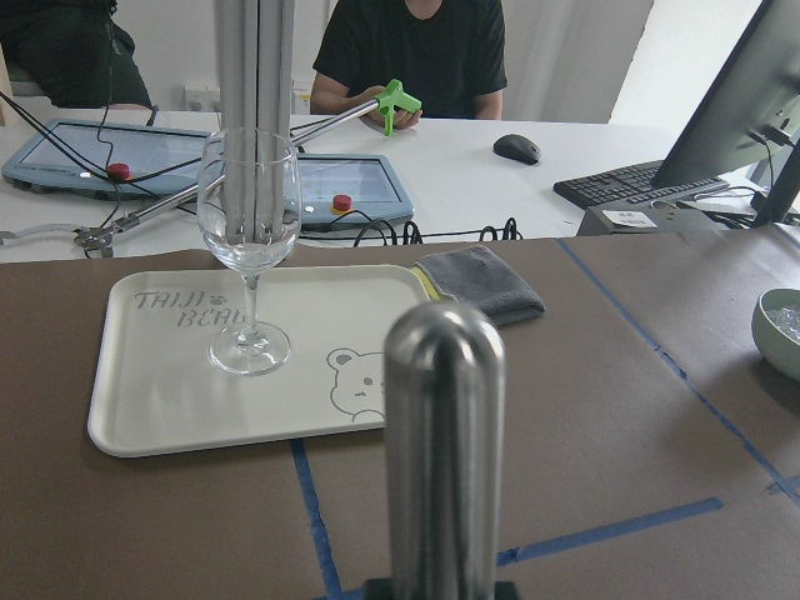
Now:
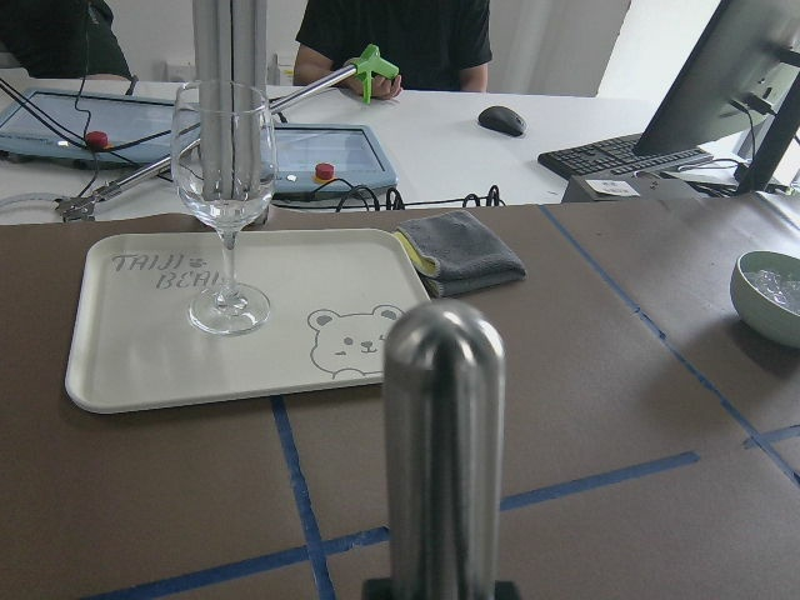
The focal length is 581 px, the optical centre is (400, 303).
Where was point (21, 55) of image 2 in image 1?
[44, 84]
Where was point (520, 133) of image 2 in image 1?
[535, 161]
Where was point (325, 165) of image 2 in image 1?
[343, 196]
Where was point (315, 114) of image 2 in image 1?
[335, 145]
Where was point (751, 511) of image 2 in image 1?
[778, 562]
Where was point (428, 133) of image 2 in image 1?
[443, 162]
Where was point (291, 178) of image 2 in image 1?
[309, 209]
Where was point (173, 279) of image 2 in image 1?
[194, 317]
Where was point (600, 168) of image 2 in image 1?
[616, 197]
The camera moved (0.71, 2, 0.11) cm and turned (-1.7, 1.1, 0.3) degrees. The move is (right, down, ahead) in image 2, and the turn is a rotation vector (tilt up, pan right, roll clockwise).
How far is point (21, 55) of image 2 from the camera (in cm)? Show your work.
Same point in image 1: (44, 84)
Lens distortion: small
With the camera's turn undone = (44, 84) rotated by (1.7, -1.1, -0.3) degrees = (23, 63)
Shift in y = 63 - 55 = 8 px, too small to triangulate
Depth by eye: about 123.6 cm
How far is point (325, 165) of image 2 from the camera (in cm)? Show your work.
Same point in image 1: (343, 196)
Lens distortion: small
With the camera's turn undone = (343, 196) rotated by (1.7, -1.1, -0.3) degrees = (331, 178)
Shift in y = 178 - 165 = 13 px
Pixels from centre = 178 - 303 = -125 px
Depth = (focal length * move down - pixels from centre * move ahead) / shift = (581 * 2 - (-125) * 0.11) / 13 = (1162 - (-13.75)) / 13 = 1175.75 / 13 = 90.4 cm
